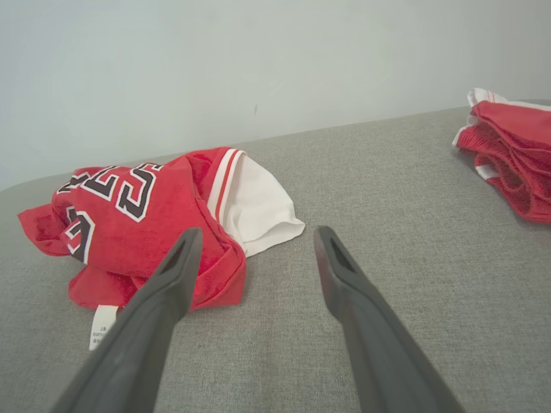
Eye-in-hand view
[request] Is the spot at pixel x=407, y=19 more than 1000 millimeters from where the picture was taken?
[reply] No
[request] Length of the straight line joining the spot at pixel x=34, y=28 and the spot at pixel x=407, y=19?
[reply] Around 68.5 centimeters.
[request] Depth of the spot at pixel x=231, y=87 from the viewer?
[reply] About 55.8 centimeters from the camera.
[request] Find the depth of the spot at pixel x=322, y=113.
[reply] Roughly 57.0 centimeters from the viewpoint.
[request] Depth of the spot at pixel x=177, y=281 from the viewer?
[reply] It's about 8.1 centimeters away.
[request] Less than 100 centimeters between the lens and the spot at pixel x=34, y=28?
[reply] Yes
